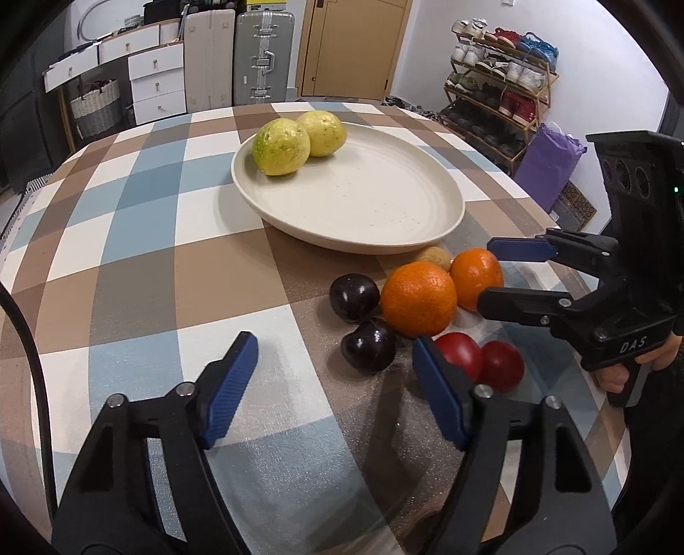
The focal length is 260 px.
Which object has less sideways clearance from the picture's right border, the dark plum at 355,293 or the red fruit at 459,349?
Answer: the red fruit
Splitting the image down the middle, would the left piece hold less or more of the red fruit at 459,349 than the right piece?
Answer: less
